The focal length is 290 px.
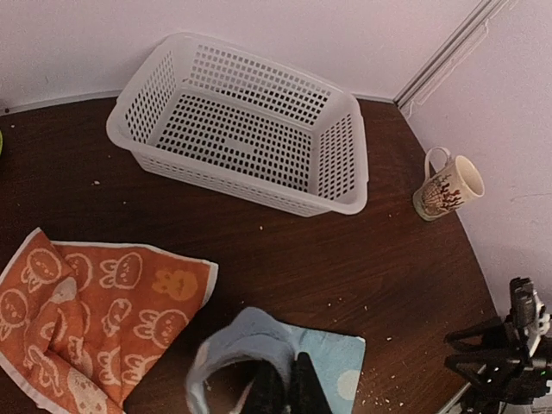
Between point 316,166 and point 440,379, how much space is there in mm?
456

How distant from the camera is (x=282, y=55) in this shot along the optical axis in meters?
0.52

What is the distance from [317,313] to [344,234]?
144 millimetres

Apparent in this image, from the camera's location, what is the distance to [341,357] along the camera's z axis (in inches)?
14.79

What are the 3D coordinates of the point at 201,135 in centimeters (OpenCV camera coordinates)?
(-13.5, -13.1, 45.3)

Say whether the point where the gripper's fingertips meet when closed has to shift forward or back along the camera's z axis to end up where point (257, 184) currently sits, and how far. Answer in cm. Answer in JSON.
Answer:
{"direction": "forward", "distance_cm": 23.1}

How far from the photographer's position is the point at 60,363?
207mm

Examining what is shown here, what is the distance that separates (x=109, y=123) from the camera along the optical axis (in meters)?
0.29

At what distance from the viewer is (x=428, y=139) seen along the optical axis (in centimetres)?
74.2

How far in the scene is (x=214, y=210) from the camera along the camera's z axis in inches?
16.01

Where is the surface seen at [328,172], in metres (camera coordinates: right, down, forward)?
(0.073, -0.071, 0.467)

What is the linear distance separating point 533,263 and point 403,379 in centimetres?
44.8

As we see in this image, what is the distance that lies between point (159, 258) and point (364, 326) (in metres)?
0.31

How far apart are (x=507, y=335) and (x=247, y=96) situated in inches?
21.55

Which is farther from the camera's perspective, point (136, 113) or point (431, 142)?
point (431, 142)

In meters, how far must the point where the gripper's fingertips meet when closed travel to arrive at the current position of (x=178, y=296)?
0.27

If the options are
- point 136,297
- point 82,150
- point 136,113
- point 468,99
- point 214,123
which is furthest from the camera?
point 468,99

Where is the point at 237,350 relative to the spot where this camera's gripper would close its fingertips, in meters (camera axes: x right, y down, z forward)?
(-0.017, -0.005, 0.002)

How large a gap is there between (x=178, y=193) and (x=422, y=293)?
1.490 feet

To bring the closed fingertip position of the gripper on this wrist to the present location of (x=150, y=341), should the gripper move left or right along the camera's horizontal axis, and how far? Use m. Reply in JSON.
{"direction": "left", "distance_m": 0.154}

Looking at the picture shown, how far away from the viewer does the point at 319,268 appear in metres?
0.43

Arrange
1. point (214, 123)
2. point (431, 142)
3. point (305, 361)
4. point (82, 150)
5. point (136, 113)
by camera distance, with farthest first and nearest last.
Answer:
1. point (431, 142)
2. point (214, 123)
3. point (82, 150)
4. point (136, 113)
5. point (305, 361)

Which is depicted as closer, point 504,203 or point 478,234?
point 504,203

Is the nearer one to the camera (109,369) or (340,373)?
(109,369)

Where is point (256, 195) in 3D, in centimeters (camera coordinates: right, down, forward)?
(-3.6, -2.7, 38.9)

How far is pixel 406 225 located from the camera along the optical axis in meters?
0.55

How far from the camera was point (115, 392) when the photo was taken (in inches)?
9.37
